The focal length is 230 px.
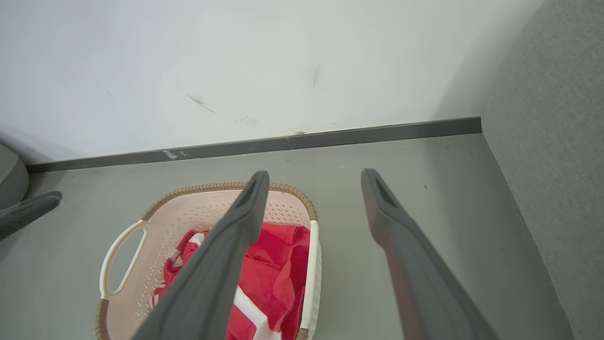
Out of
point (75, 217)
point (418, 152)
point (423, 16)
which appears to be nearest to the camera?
point (423, 16)

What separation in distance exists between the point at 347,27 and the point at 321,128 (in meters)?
0.222

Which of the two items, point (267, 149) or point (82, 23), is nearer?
point (82, 23)

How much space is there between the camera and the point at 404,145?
0.520 metres

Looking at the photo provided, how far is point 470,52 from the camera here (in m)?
0.354

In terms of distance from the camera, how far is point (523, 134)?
0.872 feet

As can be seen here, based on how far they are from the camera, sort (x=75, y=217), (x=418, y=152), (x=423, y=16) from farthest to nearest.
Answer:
(x=75, y=217) → (x=418, y=152) → (x=423, y=16)

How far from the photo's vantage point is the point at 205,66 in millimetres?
420

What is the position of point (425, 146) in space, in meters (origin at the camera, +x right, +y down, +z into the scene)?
(0.268, -0.043, 0.505)

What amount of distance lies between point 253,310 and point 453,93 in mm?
479

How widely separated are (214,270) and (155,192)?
0.670 meters

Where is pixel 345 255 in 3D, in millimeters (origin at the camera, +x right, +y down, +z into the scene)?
(77, 161, 414)

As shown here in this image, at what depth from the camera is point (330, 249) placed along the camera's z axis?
427 mm

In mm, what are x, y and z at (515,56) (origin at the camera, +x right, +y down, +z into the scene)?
(265, -136, 278)

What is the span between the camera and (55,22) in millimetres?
363

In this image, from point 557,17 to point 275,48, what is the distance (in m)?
0.344

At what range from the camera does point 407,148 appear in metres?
0.513

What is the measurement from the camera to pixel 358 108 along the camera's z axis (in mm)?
471

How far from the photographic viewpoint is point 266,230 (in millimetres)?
421

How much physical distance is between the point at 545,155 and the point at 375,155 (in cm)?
30.4

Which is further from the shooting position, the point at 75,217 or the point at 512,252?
the point at 75,217

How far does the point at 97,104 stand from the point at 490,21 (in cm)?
77.0
